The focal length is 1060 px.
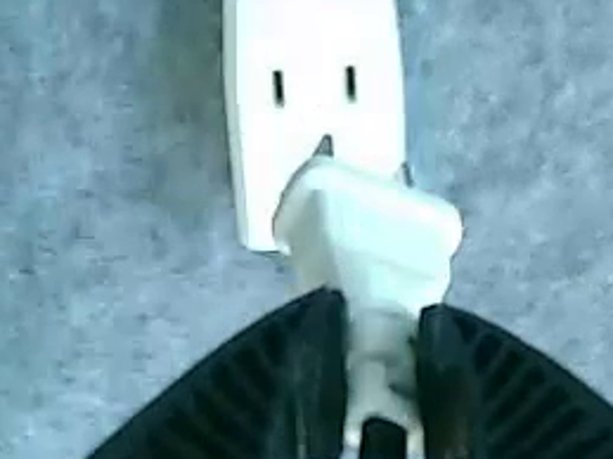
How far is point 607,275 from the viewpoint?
0.697 ft

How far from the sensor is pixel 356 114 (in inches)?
7.08

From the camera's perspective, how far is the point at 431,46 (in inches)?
7.60

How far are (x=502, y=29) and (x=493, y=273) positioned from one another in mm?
50

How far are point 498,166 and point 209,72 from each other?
0.057 m

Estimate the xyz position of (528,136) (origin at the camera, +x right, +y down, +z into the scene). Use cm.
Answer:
(4.2, -1.8, 20.0)

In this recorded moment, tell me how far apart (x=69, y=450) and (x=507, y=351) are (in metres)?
0.138

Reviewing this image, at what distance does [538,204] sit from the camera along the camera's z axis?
206mm

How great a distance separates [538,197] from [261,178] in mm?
57

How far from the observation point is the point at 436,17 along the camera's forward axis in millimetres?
191

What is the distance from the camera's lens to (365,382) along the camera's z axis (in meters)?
0.121

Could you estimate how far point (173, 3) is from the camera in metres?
0.191

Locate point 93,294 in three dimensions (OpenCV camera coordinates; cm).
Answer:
(-4.0, 1.2, 21.6)

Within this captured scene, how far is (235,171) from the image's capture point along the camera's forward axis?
7.38 inches

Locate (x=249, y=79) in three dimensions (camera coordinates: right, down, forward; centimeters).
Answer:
(-0.9, -2.5, 17.7)

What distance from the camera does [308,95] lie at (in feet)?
0.584

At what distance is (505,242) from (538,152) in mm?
20

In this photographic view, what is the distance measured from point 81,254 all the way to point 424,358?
10.9cm
